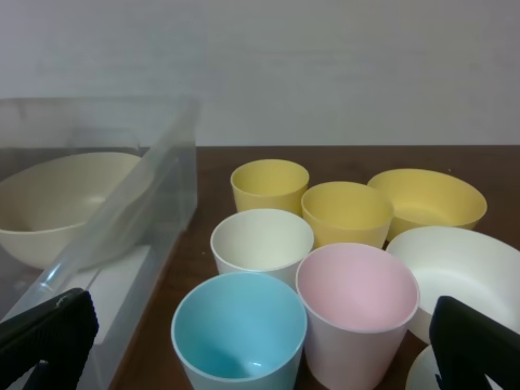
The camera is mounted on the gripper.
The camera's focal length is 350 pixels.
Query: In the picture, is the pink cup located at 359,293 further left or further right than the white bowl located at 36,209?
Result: Right
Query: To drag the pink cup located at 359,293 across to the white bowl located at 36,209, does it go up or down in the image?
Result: Up
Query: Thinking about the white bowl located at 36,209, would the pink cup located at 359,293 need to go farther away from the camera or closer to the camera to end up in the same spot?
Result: Farther
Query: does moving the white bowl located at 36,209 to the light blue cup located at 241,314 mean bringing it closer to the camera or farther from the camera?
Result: Closer
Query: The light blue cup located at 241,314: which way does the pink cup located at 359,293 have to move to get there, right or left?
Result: Left
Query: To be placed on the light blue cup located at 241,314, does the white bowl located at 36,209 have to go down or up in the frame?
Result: Down
